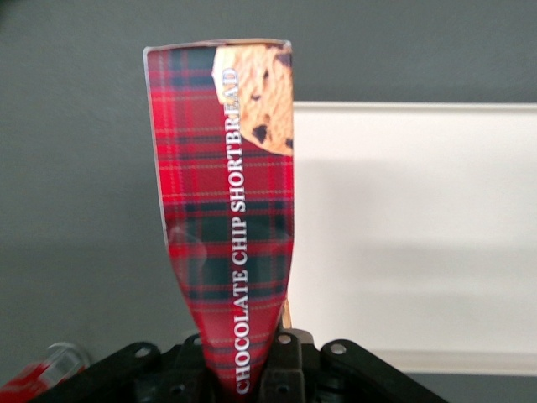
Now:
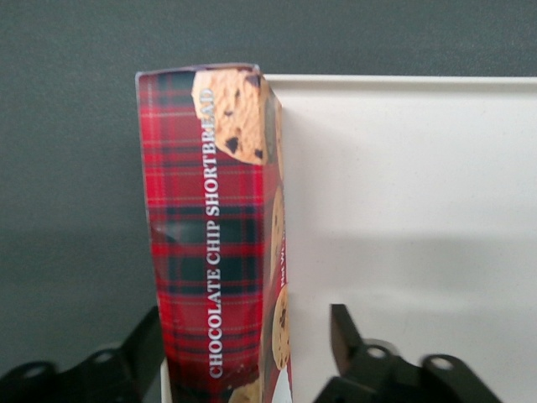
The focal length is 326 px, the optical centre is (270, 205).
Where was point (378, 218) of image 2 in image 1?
[341, 188]
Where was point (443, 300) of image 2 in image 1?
[379, 236]
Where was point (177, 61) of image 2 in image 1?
hidden
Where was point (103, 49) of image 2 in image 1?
hidden
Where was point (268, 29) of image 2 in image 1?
hidden
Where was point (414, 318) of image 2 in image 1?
[362, 247]
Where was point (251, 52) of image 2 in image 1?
hidden
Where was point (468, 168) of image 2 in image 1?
[391, 159]
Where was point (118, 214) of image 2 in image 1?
hidden
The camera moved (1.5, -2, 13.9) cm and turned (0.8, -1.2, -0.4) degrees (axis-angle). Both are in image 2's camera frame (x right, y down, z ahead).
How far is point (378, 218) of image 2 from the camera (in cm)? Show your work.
In image 1: (341, 188)
Lens distortion: small
Without the rotation = (341, 188) rotated by (-0.8, 1.2, 0.4) degrees = (348, 193)
Disparity in x = 348 - 378 = -30 px
Pixels from centre = 348 - 270 = 78 px
Depth = (focal length * move right - pixels from centre * move ahead) / disparity = (326 * 1.5 - 78 * 13.9) / (-30) = (489 - 1084.2) / (-30) = -595.2 / (-30) = 19.8 cm
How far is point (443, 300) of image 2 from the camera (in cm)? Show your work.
In image 1: (379, 236)
Lens distortion: small
Without the rotation = (379, 236) rotated by (-0.8, 1.2, 0.4) degrees = (387, 242)
Disparity in y = 242 - 300 = -58 px
Pixels from centre = 242 - 205 = 37 px
Depth = (focal length * move down - pixels from centre * move ahead) / disparity = (326 * (-2) - 37 * 13.9) / (-58) = (-652 - 514.3) / (-58) = -1166.3 / (-58) = 20.1 cm
